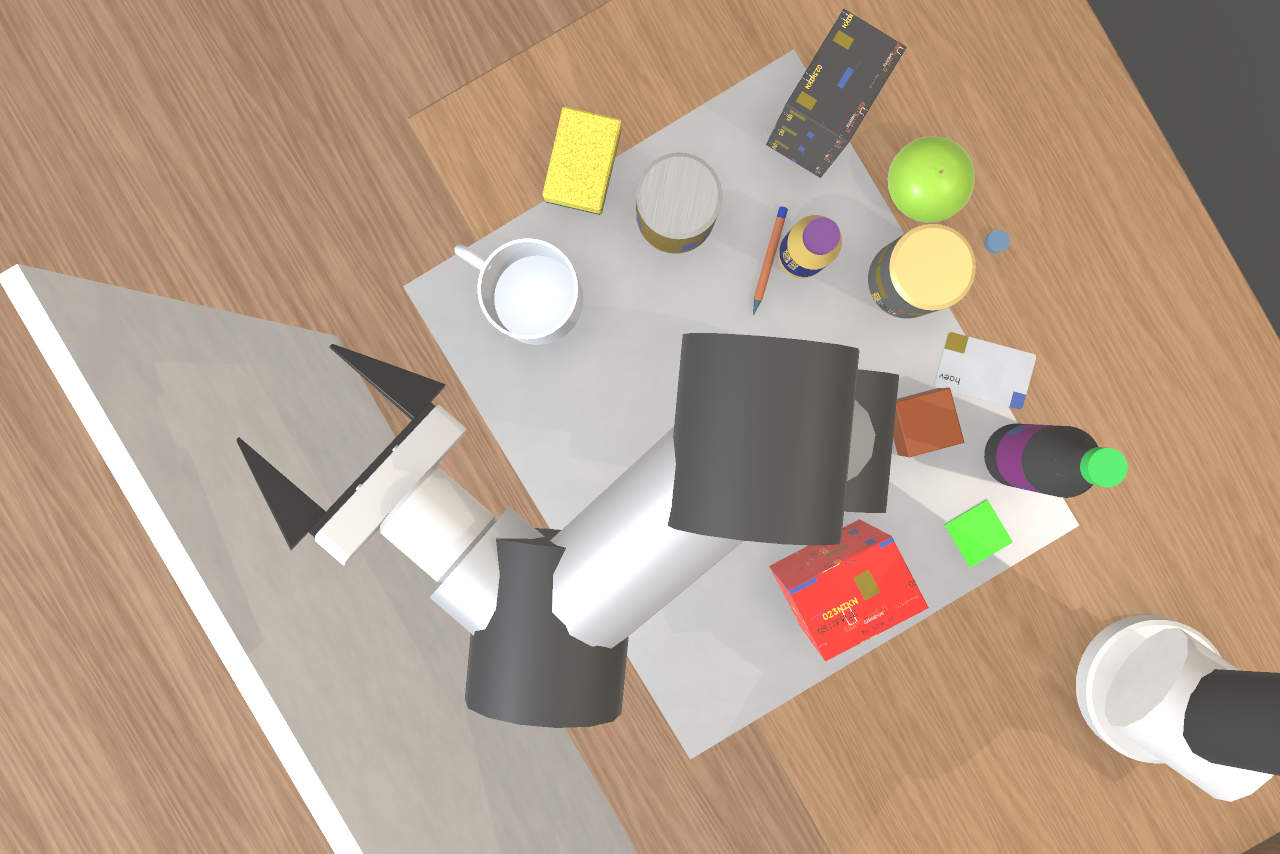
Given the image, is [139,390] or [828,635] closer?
[828,635]

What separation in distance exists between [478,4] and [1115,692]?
1.522 m

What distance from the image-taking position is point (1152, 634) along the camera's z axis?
1.144 metres

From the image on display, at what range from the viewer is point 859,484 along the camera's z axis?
966 mm

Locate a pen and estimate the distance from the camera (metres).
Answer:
(769, 257), 1.164 metres

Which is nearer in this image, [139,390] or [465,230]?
[139,390]

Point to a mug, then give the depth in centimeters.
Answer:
(527, 290), 116.9 centimeters

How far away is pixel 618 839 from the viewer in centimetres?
201.3

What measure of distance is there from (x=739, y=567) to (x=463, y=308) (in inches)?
14.07

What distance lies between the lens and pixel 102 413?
1017mm

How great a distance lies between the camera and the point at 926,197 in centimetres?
110.7

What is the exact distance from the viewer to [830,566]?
3.381ft

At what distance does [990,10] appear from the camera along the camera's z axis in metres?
1.169

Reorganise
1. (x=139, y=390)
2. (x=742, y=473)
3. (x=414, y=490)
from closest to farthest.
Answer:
(x=742, y=473), (x=414, y=490), (x=139, y=390)

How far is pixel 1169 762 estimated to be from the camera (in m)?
1.057

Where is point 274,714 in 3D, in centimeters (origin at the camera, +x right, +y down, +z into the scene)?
(-30.0, 23.6, 102.2)

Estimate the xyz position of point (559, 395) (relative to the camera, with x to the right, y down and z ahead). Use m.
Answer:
(-0.076, -0.030, 1.175)

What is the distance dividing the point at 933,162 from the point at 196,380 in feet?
2.494

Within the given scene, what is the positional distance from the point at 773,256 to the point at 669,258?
9.7cm
